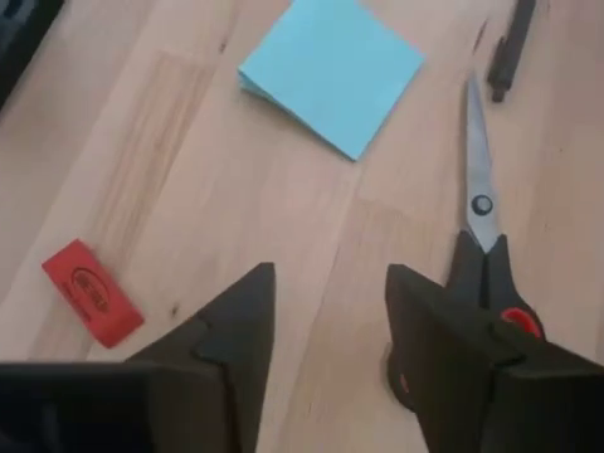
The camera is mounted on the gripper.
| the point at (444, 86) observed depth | 23.7 cm. |
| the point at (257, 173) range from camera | 21.4 cm. |
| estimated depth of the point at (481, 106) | 23.5 cm. |
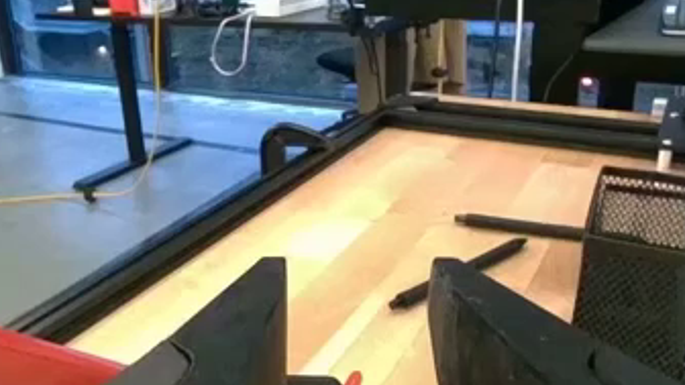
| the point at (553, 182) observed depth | 66.5 cm. |
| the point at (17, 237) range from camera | 240.3 cm. |
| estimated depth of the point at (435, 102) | 87.0 cm. |
